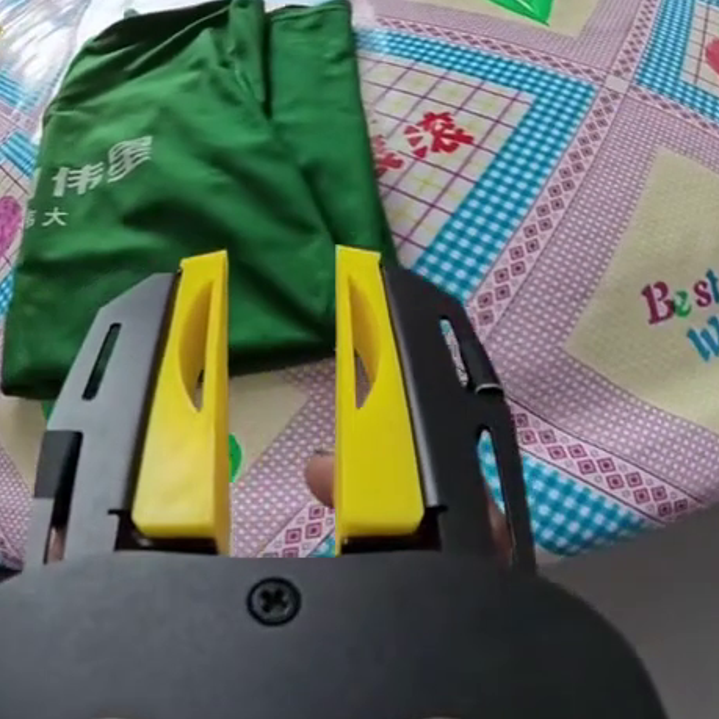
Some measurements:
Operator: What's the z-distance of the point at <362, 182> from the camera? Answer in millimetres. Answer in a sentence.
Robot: I'd say 265mm.
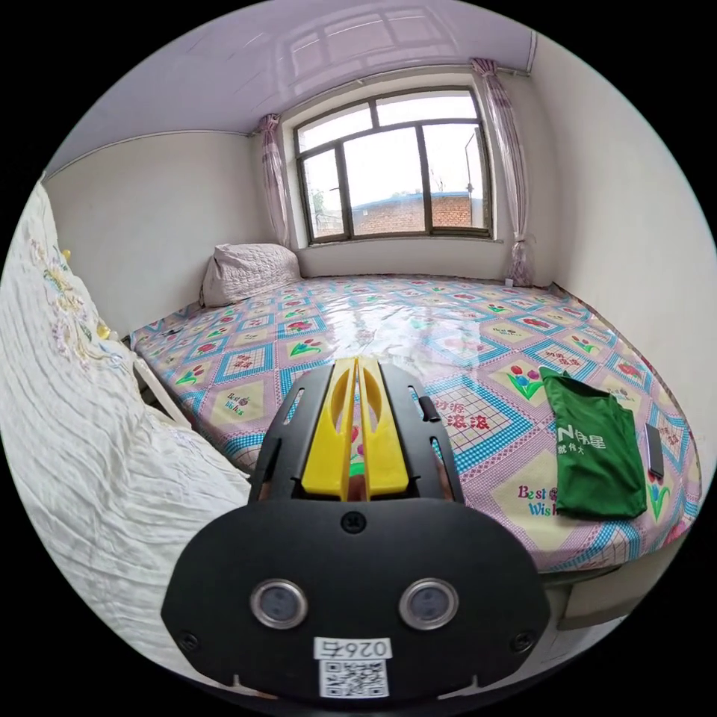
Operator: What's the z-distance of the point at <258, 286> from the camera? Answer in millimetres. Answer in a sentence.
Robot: I'd say 2079mm.
